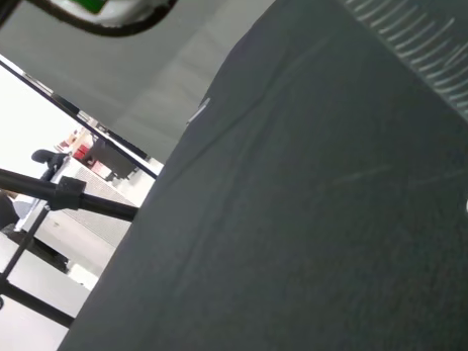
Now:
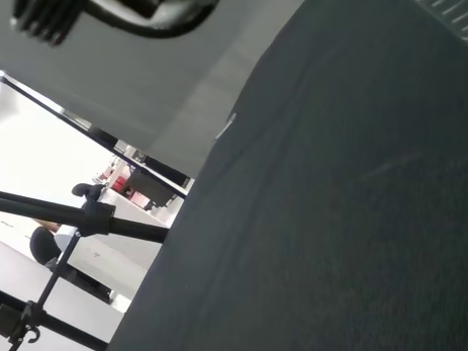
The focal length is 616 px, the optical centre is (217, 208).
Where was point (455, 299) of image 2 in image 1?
[410, 305]
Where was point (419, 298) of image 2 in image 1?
[380, 301]
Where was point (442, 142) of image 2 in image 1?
[407, 160]
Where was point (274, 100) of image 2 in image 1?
[249, 92]
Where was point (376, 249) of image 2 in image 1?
[343, 252]
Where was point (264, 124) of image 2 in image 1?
[238, 115]
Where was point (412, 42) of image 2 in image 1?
[386, 58]
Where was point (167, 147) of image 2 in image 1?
[135, 122]
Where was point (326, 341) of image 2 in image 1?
[295, 332]
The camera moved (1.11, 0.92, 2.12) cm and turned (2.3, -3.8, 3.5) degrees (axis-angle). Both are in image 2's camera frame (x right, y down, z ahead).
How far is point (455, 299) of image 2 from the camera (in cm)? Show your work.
In image 1: (410, 305)
Lens distortion: small
With the camera's turn undone = (410, 305) rotated by (-2.3, 3.8, -3.5) degrees = (464, 319)
Disparity in y = 319 - 299 = 20 px
Pixels from centre = 319 - 208 = 111 px
Depth = (focal length * move down - pixels from centre * move ahead) / disparity = (616 * 0.92 - 111 * 2.12) / 20 = (566.72 - 235.32) / 20 = 331.4 / 20 = 16.6 cm
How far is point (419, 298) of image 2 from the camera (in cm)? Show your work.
In image 1: (380, 301)
Lens distortion: small
With the camera's turn undone = (380, 301) rotated by (-2.3, 3.8, -3.5) degrees = (432, 317)
Disparity in y = 317 - 298 = 19 px
Pixels from centre = 317 - 208 = 109 px
Depth = (focal length * move down - pixels from centre * move ahead) / disparity = (616 * 0.92 - 109 * 2.12) / 19 = (566.72 - 231.08) / 19 = 335.64 / 19 = 17.7 cm
